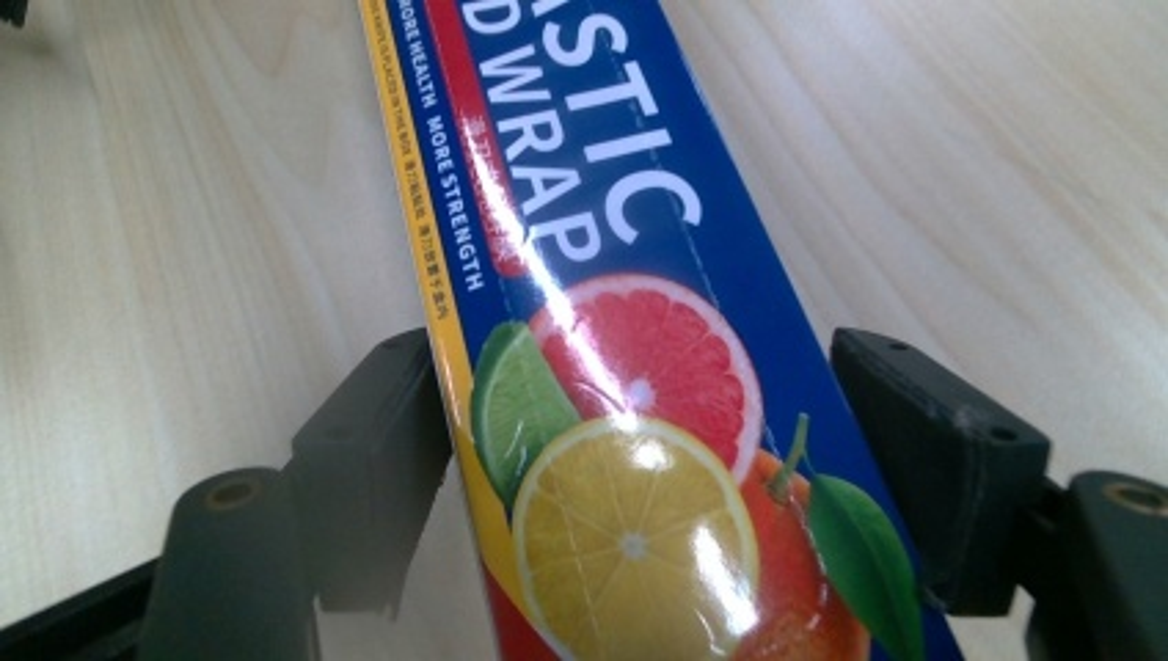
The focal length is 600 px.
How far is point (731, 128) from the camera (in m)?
0.158
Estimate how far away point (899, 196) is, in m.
0.149
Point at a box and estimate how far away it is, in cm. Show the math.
Pixel: (637, 384)
Edge pixels: (442, 375), (794, 298)
Span in pixels = sqrt((794 - 442)^2 + (375 - 298)^2) = 360 px
True span ≈ 4.4 cm
Distance from the camera = focal length * true span / span in pixels = 600 * 4.4 / 360 = 7.3 cm
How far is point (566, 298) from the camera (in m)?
0.081
